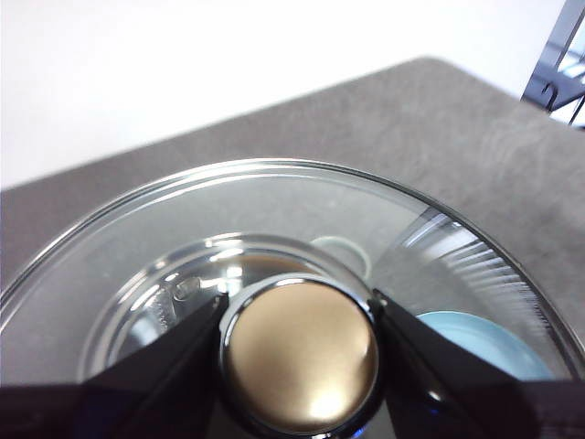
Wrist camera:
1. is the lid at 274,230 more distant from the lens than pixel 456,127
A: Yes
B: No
B
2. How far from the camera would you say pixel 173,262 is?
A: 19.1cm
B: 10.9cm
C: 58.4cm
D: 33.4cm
A
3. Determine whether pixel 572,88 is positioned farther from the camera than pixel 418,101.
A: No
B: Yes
B
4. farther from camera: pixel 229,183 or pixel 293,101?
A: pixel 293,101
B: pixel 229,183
A
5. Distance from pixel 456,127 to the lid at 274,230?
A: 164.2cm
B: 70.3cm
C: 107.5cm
B
